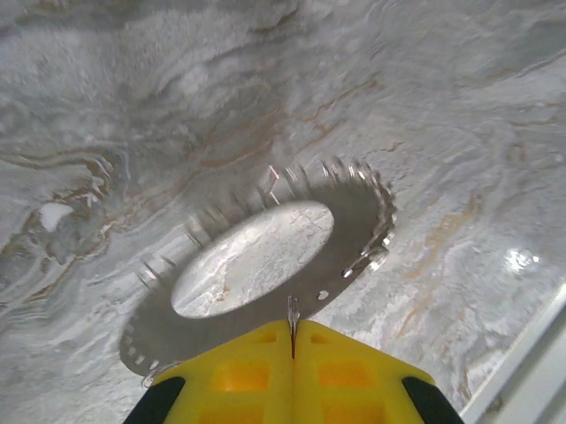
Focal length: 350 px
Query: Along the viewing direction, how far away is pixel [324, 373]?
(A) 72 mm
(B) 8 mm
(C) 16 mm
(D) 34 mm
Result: (A) 72 mm
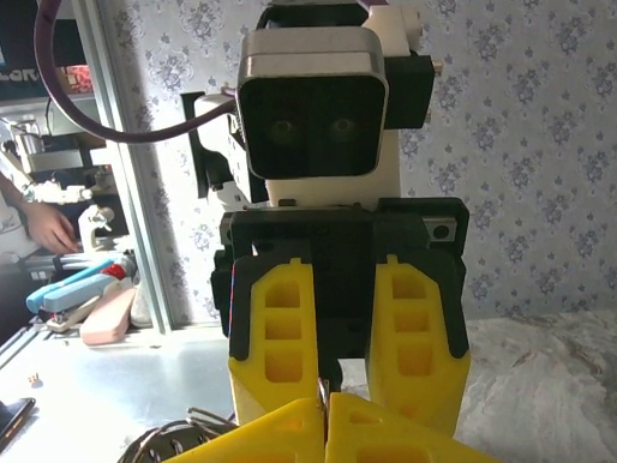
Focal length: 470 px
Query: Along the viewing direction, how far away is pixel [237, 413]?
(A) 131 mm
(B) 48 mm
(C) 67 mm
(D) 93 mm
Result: (A) 131 mm
